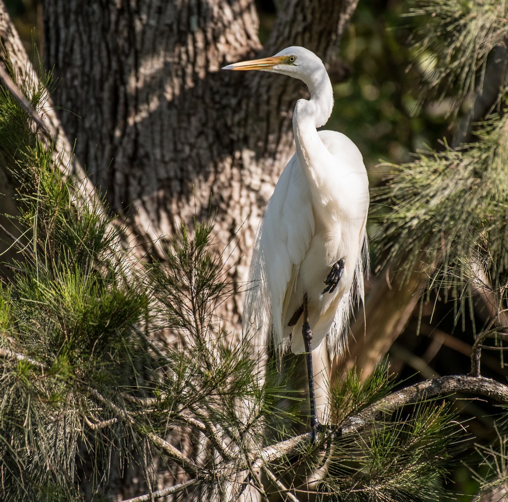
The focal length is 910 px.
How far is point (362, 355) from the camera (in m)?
1.911
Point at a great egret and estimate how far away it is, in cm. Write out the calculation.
Position in the image: (311, 226)
Edges: (314, 56), (314, 437)
Size in the image = 437 - 56 = 381 px
Physical size ≈ 70.0 cm
Depth = focal length × physical size / size in the image = 910 × 70.0 / 381 = 167.2 cm
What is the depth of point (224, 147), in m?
1.847
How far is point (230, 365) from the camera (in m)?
1.145
